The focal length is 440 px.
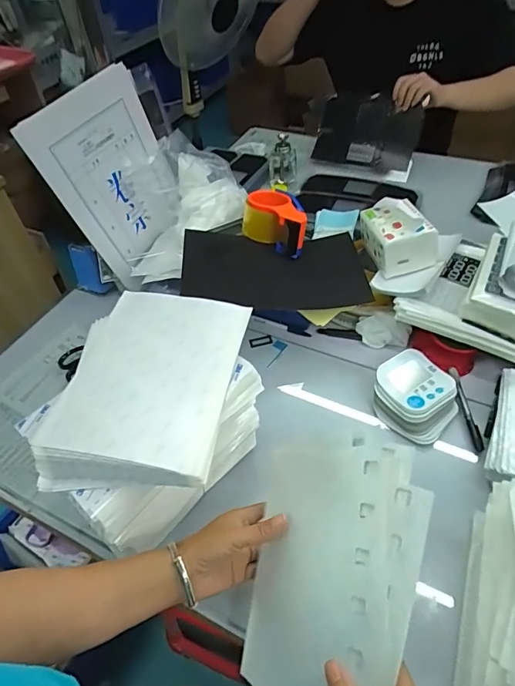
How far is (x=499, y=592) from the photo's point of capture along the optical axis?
0.432m

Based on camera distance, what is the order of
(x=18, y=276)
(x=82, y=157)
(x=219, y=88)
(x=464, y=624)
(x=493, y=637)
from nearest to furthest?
(x=493, y=637) → (x=464, y=624) → (x=82, y=157) → (x=18, y=276) → (x=219, y=88)

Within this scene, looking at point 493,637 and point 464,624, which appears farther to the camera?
point 464,624

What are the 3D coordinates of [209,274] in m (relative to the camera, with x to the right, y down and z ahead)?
(-0.085, -0.122, 0.782)

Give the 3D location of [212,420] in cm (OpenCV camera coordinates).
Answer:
(-4.5, 7.7, 43.7)

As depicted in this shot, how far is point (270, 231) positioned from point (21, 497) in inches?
22.25

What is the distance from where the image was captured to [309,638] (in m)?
0.398

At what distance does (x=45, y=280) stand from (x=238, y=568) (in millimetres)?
1241

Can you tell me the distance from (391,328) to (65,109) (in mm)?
615

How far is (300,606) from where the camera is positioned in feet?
1.394

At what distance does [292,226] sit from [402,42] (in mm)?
876

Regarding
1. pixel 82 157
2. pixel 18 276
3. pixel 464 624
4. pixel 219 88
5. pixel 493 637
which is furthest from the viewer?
pixel 219 88

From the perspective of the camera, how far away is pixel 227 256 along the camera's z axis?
0.783 metres

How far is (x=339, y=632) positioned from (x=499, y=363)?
0.496 metres

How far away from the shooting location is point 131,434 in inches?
17.18

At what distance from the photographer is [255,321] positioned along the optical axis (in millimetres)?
795

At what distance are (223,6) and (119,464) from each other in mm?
1466

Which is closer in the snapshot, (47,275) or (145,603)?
(145,603)

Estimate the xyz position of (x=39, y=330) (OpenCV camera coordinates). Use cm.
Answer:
(-39.8, -2.3, 80.8)

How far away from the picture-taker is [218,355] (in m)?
0.488

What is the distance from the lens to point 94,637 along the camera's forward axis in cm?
39.0

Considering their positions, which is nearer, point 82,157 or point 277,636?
point 277,636

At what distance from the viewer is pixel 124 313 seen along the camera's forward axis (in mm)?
546
